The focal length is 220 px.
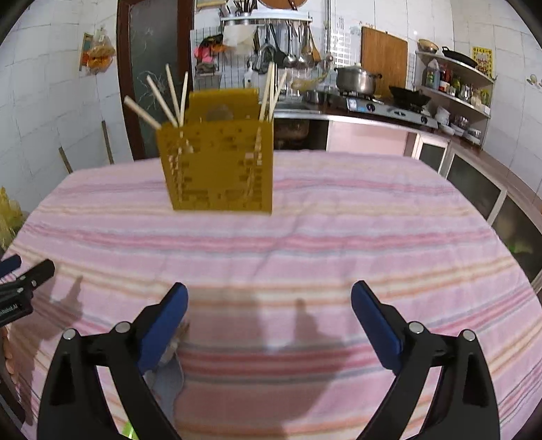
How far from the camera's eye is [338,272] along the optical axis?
0.705 feet

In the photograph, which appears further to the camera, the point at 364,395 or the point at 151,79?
the point at 151,79

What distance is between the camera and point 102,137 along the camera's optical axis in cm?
130.8

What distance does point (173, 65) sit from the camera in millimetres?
1142

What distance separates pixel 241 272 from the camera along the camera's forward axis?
0.709ft

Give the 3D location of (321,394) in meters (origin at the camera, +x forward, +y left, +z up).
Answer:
(0.120, -0.038, -0.131)

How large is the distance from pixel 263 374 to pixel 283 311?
6.2cm

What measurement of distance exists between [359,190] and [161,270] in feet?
1.050

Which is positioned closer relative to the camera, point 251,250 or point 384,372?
point 384,372

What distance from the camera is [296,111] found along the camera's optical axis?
0.951m

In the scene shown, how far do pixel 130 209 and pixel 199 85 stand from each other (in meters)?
1.369

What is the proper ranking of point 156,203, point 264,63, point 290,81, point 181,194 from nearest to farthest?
point 181,194, point 156,203, point 264,63, point 290,81

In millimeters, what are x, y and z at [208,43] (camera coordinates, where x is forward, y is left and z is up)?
(1011, 402, 1153)

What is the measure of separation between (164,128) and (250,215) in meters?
0.164

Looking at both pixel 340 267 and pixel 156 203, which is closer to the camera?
pixel 340 267

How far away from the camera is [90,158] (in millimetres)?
1186

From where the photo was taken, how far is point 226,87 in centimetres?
128.5

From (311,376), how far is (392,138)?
1310 millimetres

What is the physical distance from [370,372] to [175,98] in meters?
0.403

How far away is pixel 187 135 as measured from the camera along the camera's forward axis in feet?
0.772

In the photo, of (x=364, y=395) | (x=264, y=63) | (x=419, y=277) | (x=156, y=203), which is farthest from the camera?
(x=264, y=63)

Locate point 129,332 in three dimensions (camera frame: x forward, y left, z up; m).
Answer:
(0.062, 0.055, -0.044)

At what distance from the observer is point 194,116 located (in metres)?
0.287
